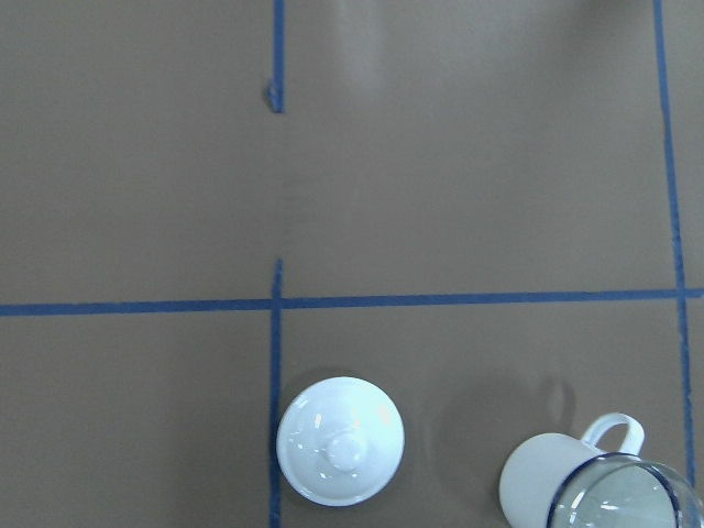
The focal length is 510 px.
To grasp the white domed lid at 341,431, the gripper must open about 4.2 inches.
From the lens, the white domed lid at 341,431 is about 16.0 inches away.
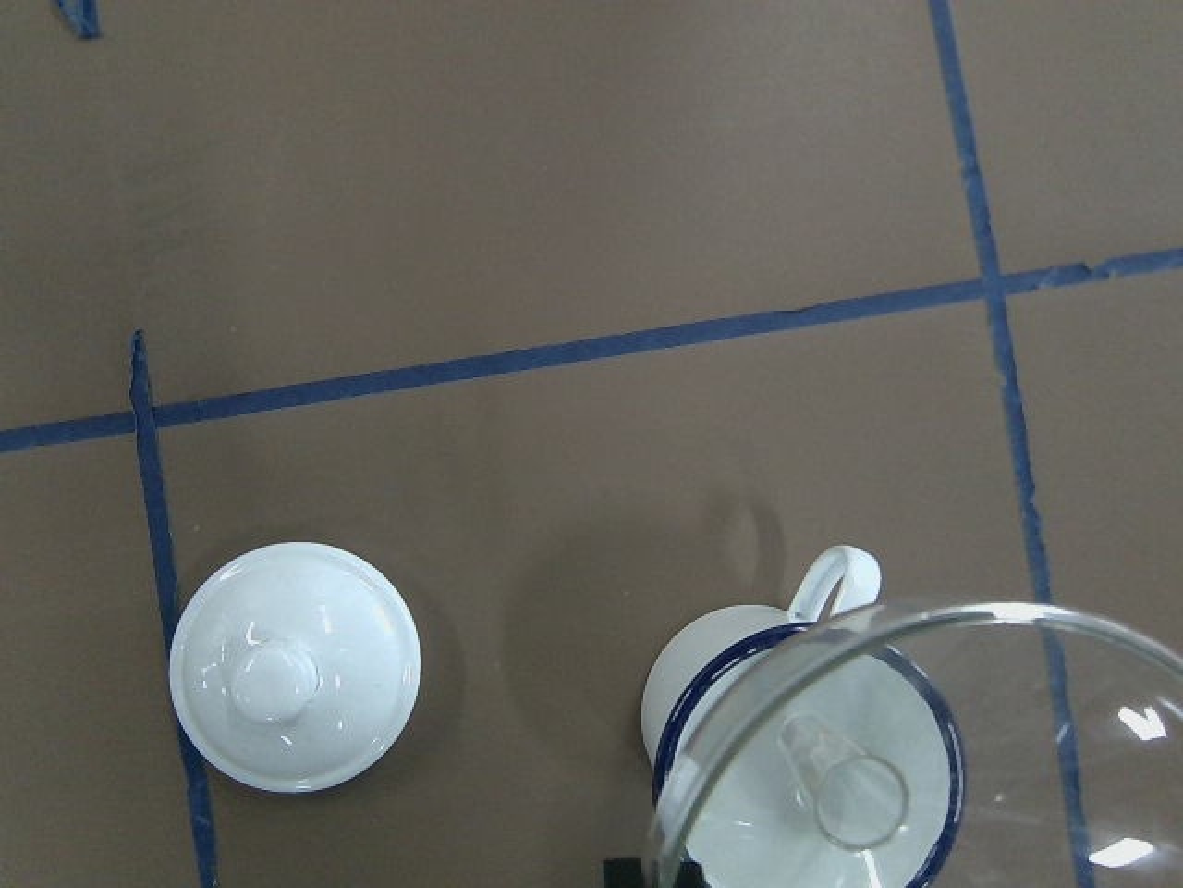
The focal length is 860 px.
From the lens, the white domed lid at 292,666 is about 13.5 inches away.
